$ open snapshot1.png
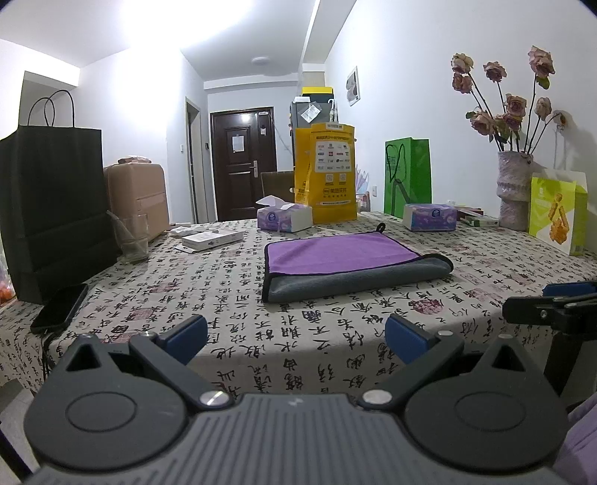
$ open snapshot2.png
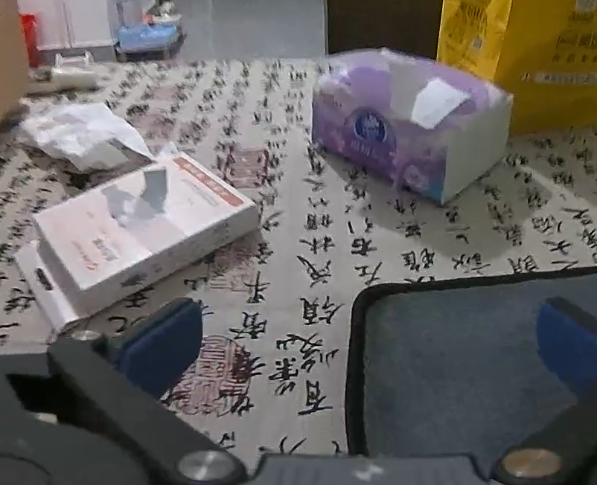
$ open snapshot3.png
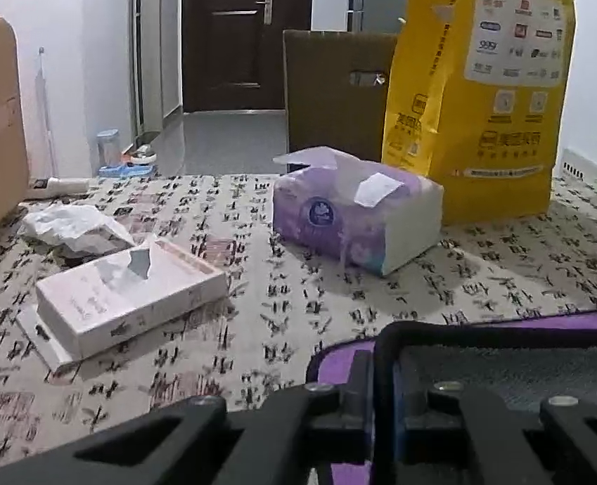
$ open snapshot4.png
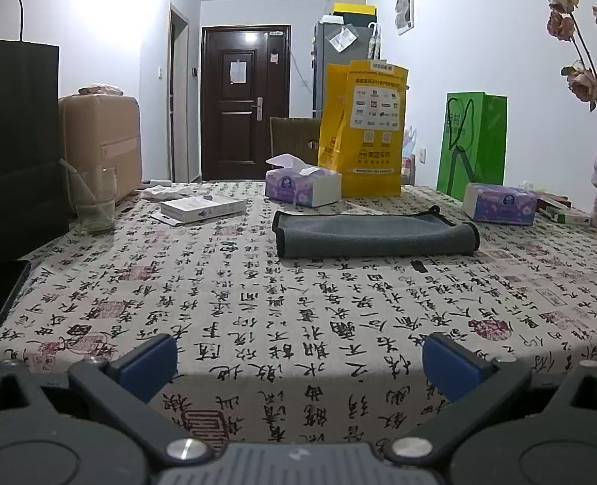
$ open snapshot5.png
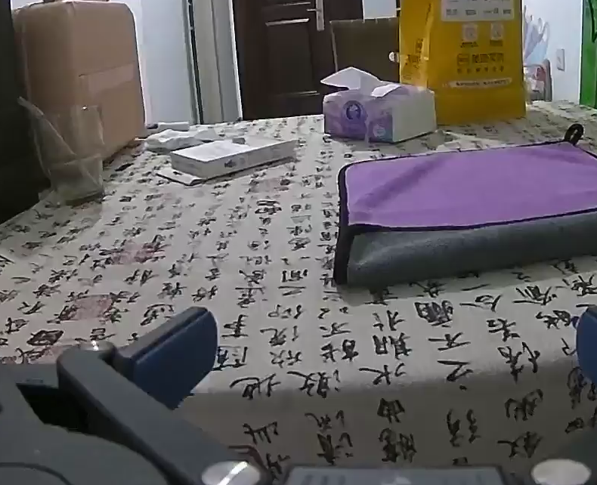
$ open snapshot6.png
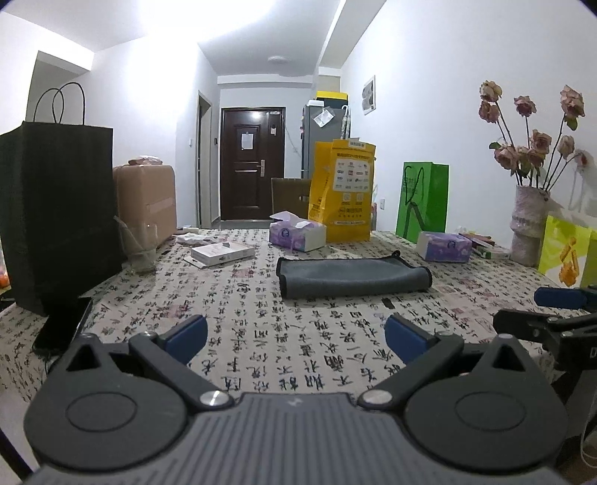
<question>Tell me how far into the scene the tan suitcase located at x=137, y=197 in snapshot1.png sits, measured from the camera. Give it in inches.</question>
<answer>24.4</answer>
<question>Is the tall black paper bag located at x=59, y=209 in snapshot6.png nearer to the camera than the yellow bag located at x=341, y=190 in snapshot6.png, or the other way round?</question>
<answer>tall black paper bag</answer>
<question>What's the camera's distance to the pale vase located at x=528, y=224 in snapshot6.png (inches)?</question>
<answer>24.3</answer>
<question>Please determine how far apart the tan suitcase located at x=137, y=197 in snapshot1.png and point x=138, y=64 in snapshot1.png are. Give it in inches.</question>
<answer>123.1</answer>
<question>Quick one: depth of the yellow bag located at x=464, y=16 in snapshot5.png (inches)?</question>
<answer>29.1</answer>
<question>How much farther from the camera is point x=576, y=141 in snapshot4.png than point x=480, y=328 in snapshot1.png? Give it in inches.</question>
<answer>24.6</answer>
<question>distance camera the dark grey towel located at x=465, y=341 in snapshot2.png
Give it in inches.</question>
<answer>11.1</answer>
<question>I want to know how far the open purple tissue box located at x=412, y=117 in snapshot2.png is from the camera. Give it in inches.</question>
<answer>14.3</answer>
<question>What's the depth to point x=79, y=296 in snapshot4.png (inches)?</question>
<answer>14.7</answer>
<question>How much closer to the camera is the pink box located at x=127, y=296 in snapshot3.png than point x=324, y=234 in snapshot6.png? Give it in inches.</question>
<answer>16.4</answer>
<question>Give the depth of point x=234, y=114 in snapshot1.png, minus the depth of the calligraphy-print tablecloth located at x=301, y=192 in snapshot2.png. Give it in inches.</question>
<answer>166.8</answer>
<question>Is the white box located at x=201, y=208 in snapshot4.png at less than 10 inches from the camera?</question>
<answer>no</answer>
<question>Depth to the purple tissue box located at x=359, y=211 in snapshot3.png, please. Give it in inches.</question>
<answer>17.1</answer>
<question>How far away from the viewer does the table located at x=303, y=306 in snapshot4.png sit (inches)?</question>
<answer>15.0</answer>
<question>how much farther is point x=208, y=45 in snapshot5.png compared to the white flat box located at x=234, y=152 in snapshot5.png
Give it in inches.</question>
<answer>144.1</answer>
